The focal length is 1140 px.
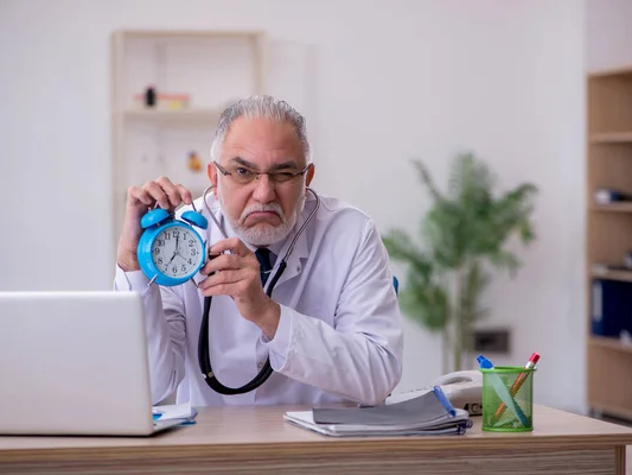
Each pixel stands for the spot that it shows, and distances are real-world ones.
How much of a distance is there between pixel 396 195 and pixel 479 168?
53cm

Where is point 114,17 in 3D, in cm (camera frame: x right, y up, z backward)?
(-111, 121, -629)

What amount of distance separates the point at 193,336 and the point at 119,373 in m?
0.70

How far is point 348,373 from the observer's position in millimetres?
2363

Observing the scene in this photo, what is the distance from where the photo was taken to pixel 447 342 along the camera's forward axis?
6542 millimetres

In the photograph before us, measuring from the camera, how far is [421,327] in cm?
666

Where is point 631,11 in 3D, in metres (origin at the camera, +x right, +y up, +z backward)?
(1.84, 1.32, -6.66)

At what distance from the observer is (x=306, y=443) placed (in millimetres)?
1965

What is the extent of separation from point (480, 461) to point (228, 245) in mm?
637

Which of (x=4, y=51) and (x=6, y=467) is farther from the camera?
(x=4, y=51)

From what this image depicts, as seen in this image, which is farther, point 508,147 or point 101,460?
point 508,147

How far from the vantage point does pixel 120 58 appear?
20.1 ft

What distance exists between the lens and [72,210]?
249 inches

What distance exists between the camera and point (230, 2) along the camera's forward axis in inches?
253

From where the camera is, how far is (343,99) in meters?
6.56

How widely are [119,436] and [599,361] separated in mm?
4956

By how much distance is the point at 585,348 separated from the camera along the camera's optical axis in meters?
6.66

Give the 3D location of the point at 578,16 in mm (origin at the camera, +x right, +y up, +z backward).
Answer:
(1532, 1293, -6664)

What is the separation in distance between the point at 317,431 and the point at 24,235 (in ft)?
14.9

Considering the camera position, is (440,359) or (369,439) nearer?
(369,439)

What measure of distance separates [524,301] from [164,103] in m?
2.43
